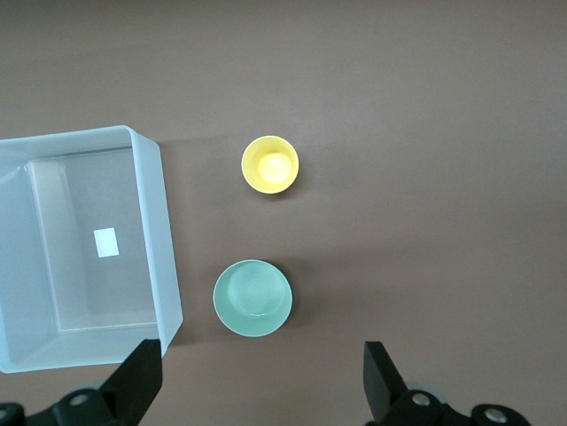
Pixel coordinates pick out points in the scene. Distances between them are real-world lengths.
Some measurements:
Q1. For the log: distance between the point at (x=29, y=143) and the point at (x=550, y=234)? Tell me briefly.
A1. Just about 780 mm.

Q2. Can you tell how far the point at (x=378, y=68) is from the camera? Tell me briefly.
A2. 518 mm from the camera.

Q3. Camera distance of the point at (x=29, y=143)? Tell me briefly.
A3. 470 mm or so.

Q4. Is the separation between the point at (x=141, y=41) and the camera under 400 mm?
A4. No.

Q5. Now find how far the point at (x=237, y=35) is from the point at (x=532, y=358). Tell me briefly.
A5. Somewhere around 693 mm.

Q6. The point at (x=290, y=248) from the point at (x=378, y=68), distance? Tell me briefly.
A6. Somewhere around 308 mm.

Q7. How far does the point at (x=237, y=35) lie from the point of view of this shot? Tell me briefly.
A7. Looks like 522 mm.

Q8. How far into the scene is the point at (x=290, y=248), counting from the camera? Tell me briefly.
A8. It's about 552 mm away.

